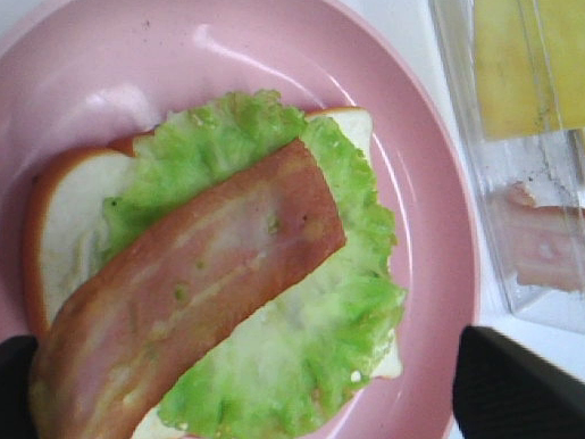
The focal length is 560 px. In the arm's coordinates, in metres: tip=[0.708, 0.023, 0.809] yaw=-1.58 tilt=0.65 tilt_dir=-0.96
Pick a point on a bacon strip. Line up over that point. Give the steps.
Bacon strip: pixel (253, 233)
Where the gripper would land: (187, 344)
Offset right in the image ≈ 0.030 m
Offset up in the image ≈ 0.027 m
Image right, in the arm's axes = (cos(yaw), sin(yaw)) = (cos(-1.58), sin(-1.58)) = (-0.009, -1.000)
Image up, in the arm's axes = (-sin(yaw), cos(yaw)) = (1.000, -0.009)
Move = offset right * image right + offset up * image up = 0.030 * (-0.009, -1.000) + 0.027 * (1.000, -0.009) = (0.027, -0.030) m
Goal = tip + move = (0.708, 0.023) + (0.027, -0.030) = (0.735, -0.007) m
Distance to move = sqrt(0.027^2 + (-0.030)^2) = 0.040 m
Lined up before the move (within 0.02 m)? 0.040 >= 0.02, so no
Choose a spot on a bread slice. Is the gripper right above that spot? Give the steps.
Bread slice: pixel (64, 231)
Where the gripper would land: (187, 344)
Offset right in the image ≈ -0.023 m
Offset up in the image ≈ 0.028 m
Image right, in the arm's axes = (cos(yaw), sin(yaw)) = (cos(-1.58), sin(-1.58)) = (-0.009, -1.000)
Image up, in the arm's axes = (-sin(yaw), cos(yaw)) = (1.000, -0.009)
Move = offset right * image right + offset up * image up = -0.023 * (-0.009, -1.000) + 0.028 * (1.000, -0.009) = (0.028, 0.023) m
Goal = tip + move = (0.708, 0.023) + (0.028, 0.023) = (0.736, 0.046) m
Distance to move = sqrt(0.028^2 + 0.023^2) = 0.036 m
Lined up (within 0.02 m)? 0.036 >= 0.02, so no
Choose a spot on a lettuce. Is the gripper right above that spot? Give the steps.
Lettuce: pixel (293, 362)
Where the gripper would land: (187, 344)
Offset right in the image ≈ 0.053 m
Offset up in the image ≈ -0.017 m
Image right, in the arm's axes = (cos(yaw), sin(yaw)) = (cos(-1.58), sin(-1.58)) = (-0.009, -1.000)
Image up, in the arm's axes = (-sin(yaw), cos(yaw)) = (1.000, -0.009)
Move = offset right * image right + offset up * image up = 0.053 * (-0.009, -1.000) + (-0.017) * (1.000, -0.009) = (-0.017, -0.053) m
Goal = tip + move = (0.708, 0.023) + (-0.017, -0.053) = (0.691, -0.030) m
Distance to move = sqrt((-0.017)^2 + (-0.053)^2) = 0.056 m
Lined up (within 0.02 m)? 0.056 >= 0.02, so no
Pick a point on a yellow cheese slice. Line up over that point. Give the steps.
Yellow cheese slice: pixel (546, 80)
Where the gripper would land: (187, 344)
Offset right in the image ≈ 0.169 m
Offset up in the image ≈ 0.094 m
Image right, in the arm's axes = (cos(yaw), sin(yaw)) = (cos(-1.58), sin(-1.58)) = (-0.009, -1.000)
Image up, in the arm's axes = (-sin(yaw), cos(yaw)) = (1.000, -0.009)
Move = offset right * image right + offset up * image up = 0.169 * (-0.009, -1.000) + 0.094 * (1.000, -0.009) = (0.092, -0.170) m
Goal = tip + move = (0.708, 0.023) + (0.092, -0.170) = (0.800, -0.147) m
Distance to move = sqrt(0.092^2 + (-0.170)^2) = 0.193 m
Lined up before the move (within 0.02 m)? 0.193 >= 0.02, so no
